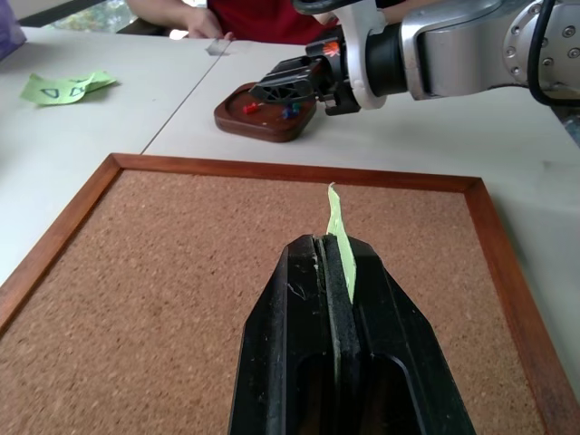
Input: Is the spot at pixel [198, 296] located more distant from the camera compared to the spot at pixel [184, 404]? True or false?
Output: True.
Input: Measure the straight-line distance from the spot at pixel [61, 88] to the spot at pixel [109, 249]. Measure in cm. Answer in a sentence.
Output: A straight line from the spot at pixel [61, 88] to the spot at pixel [109, 249] would be 32.5 cm long.
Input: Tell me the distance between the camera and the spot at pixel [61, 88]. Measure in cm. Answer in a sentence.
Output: Relative to the camera, the spot at pixel [61, 88] sits at a depth of 43.8 cm.
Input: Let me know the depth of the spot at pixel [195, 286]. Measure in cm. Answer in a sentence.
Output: The z-distance from the camera to the spot at pixel [195, 286] is 20.7 cm.
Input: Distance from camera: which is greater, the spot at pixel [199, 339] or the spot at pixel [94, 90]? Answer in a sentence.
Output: Depth comparison of the spot at pixel [199, 339] and the spot at pixel [94, 90]: the farther is the spot at pixel [94, 90].
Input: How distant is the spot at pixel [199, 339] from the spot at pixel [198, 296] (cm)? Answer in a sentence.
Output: Between the spot at pixel [198, 296] and the spot at pixel [199, 339], the distance is 2.6 cm.
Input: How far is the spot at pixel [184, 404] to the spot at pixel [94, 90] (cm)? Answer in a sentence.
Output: The distance of the spot at pixel [184, 404] from the spot at pixel [94, 90] is about 42.4 cm.
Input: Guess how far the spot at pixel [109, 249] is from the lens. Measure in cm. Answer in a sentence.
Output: The photo places the spot at pixel [109, 249] at a depth of 22.7 cm.
